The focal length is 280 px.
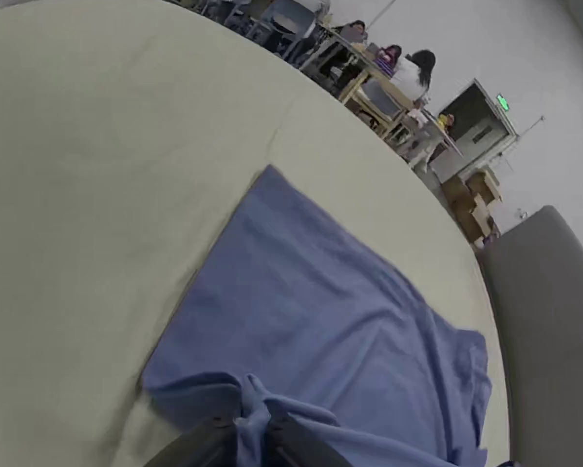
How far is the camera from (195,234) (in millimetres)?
262

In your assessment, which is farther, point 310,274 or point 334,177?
point 334,177

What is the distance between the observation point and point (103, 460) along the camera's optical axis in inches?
4.13

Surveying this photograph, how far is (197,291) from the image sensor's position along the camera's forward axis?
22.5cm

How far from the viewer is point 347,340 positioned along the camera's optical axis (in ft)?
0.99

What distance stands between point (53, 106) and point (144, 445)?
38.7 cm

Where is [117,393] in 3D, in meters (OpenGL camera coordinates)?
(-0.118, -0.105, -0.139)

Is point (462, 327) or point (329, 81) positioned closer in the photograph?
point (462, 327)

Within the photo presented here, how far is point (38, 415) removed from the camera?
3.76 inches

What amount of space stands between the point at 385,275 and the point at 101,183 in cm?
40.6

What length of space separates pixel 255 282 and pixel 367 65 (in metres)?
3.12

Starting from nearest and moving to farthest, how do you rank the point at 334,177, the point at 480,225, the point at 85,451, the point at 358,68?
the point at 85,451 < the point at 334,177 < the point at 358,68 < the point at 480,225

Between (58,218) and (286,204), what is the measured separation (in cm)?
27.3

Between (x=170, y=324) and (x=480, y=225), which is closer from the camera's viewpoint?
(x=170, y=324)

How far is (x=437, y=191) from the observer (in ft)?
16.26

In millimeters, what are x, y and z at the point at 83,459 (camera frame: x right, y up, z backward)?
(-129, -138, -97)

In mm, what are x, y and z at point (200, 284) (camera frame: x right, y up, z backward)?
(-80, -44, -231)

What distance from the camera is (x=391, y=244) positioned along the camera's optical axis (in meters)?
0.54

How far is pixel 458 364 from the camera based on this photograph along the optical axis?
0.45 meters

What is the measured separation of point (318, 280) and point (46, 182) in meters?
0.31

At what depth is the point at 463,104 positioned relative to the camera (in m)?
5.25

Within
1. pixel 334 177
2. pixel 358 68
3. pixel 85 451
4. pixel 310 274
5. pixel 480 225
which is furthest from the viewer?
pixel 480 225

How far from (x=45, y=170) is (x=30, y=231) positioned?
0.242 feet
